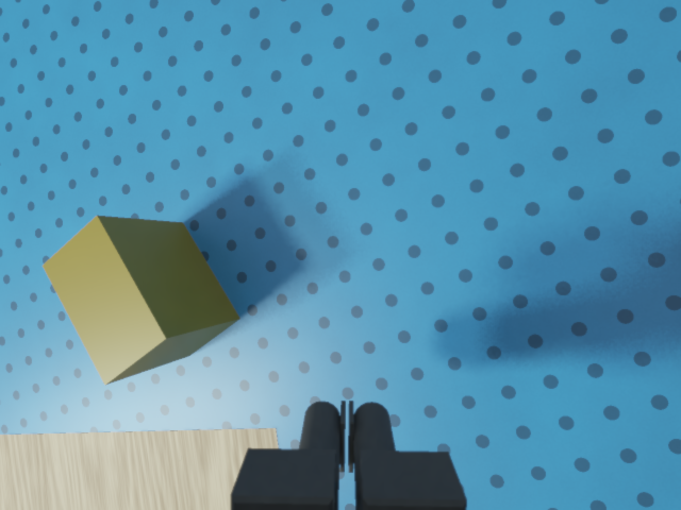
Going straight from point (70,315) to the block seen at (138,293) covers 3.4cm.
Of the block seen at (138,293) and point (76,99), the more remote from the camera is point (76,99).
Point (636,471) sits 17.2cm from the camera.
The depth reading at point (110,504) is 25.0cm.
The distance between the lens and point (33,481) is 26.7cm.
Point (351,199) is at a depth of 20.6cm.
